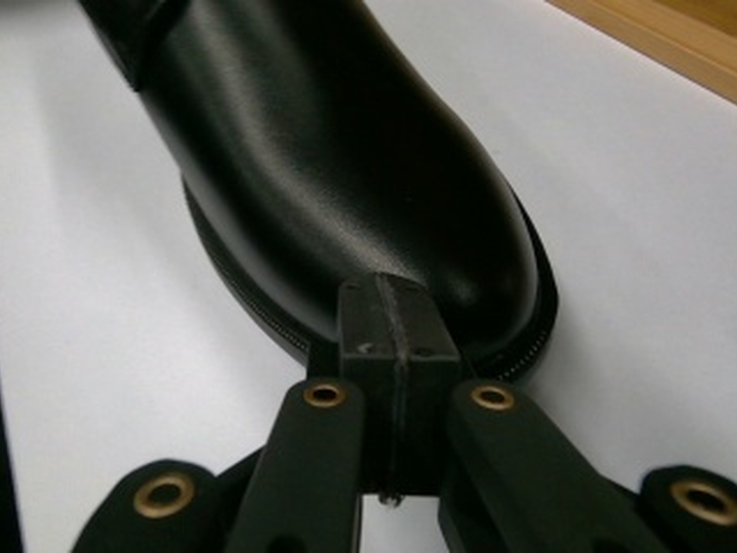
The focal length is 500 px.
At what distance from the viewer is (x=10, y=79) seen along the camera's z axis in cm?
27.1

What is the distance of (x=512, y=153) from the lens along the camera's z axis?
0.201m

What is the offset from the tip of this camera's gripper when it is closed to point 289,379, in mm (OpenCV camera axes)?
(-25, 26, 42)

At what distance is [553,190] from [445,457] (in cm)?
13.7

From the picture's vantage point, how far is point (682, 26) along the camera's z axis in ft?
0.731

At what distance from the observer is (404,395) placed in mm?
77

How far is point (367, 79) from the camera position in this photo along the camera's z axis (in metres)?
0.126

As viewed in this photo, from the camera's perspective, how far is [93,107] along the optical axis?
0.248 meters

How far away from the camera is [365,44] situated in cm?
13.1

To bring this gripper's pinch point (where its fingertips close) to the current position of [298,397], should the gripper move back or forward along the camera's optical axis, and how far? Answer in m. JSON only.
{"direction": "back", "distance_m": 0.043}

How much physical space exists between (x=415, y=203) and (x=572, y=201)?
97mm

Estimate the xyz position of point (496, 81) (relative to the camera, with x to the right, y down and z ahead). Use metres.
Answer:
(0.056, -0.086, 0.225)

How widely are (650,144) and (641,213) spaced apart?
0.114ft

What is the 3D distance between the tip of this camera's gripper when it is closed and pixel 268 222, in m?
0.031

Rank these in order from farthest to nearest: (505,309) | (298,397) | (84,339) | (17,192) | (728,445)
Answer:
(17,192) > (84,339) > (728,445) > (505,309) > (298,397)

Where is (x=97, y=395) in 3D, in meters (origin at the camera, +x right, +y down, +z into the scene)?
(-0.089, 0.039, 0.157)

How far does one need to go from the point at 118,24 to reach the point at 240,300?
8.7 centimetres

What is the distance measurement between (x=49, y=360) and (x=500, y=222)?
6.09 inches

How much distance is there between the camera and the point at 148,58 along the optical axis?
0.141 m

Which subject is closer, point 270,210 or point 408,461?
point 408,461

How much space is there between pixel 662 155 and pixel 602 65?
56 mm

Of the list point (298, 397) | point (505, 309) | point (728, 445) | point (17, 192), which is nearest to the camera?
point (298, 397)

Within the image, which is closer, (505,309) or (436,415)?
(436,415)

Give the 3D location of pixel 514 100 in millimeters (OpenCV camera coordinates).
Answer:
(62, -75, 217)

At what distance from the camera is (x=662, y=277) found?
16.5 cm

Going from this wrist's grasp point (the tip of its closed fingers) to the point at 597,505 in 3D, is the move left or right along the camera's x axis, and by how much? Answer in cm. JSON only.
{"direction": "right", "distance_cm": 2.3}
